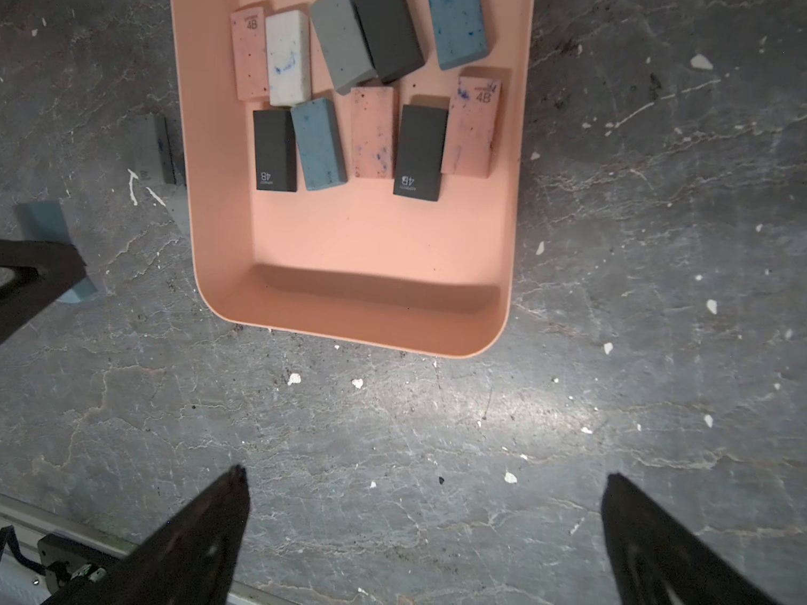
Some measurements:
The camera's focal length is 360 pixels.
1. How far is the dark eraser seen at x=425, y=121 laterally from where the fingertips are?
Left by 0.5 centimeters.
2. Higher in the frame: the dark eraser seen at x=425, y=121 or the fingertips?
The dark eraser seen at x=425, y=121.
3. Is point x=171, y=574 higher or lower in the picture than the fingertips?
Lower.
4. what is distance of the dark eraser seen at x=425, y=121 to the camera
19.2 centimeters.
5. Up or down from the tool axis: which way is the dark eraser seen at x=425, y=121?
Up.
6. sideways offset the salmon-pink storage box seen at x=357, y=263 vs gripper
Left by 4.8 centimeters.
